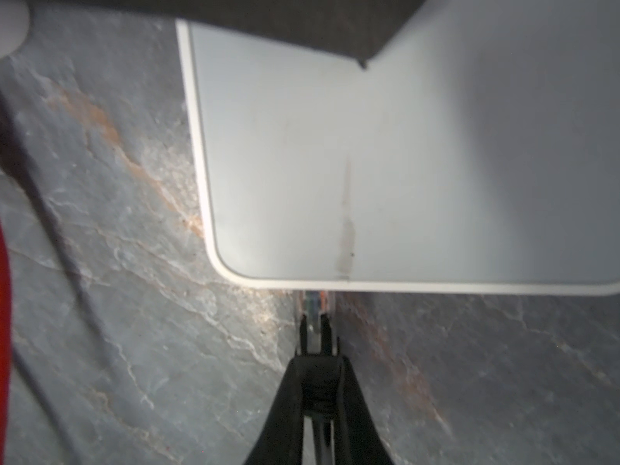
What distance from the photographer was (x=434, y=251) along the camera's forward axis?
0.241ft

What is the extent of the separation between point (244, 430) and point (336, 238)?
0.092m

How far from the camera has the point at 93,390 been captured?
0.383 ft

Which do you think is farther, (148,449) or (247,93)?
(148,449)

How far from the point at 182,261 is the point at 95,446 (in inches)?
4.09

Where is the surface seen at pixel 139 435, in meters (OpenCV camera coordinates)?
(-0.076, 0.084, 0.121)

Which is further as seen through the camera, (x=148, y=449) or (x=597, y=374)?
(x=148, y=449)

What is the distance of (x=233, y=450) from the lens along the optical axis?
11.7 cm

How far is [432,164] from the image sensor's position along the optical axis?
6.9 cm

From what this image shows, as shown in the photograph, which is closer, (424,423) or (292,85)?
(292,85)

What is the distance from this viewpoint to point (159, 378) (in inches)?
4.35

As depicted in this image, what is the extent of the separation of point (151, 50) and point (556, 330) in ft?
0.497

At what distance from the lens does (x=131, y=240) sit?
0.094 m

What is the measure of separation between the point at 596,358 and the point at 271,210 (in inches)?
4.57

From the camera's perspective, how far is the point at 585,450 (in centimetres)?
9.6

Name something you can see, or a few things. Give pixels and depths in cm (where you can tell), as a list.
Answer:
- clear plug (314, 306)
- switch (422, 161): 6.9 cm

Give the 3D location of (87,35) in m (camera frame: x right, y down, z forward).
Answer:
(-0.066, -0.055, 0.077)

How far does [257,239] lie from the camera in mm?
77
